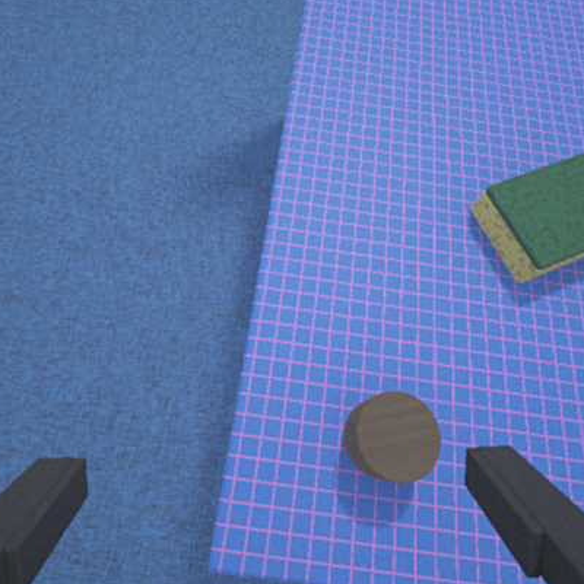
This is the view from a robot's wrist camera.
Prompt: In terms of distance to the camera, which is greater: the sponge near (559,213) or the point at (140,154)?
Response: the point at (140,154)

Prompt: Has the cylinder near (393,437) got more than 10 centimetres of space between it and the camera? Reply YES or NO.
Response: YES

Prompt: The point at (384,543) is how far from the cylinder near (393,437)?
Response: 6.0 centimetres

